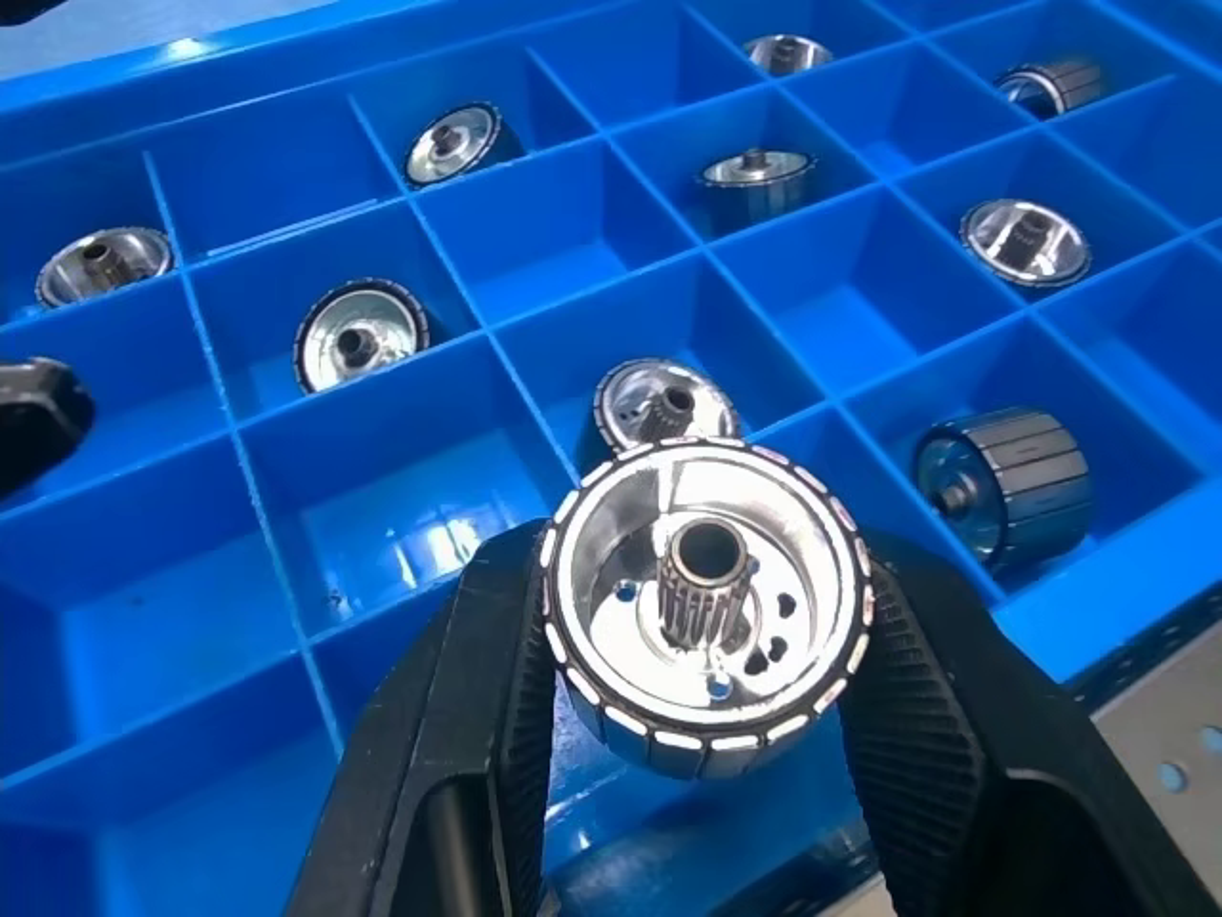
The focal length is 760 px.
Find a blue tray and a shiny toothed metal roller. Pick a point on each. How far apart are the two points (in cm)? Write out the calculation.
Blue tray: pixel (218, 577), depth ≈ 17.6 cm
Shiny toothed metal roller: pixel (707, 587), depth ≈ 7.7 cm
Difference in the image plane ≈ 10.1 cm
Depth difference = 17.6 - 7.7 = 9.9 cm
Distance = sqrt(difference in the image plane^2 + depth difference^2) = sqrt(10.1^2 + 9.9^2) = 14.1 cm
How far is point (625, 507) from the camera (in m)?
0.089
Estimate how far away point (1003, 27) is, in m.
0.252
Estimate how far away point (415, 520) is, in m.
0.186
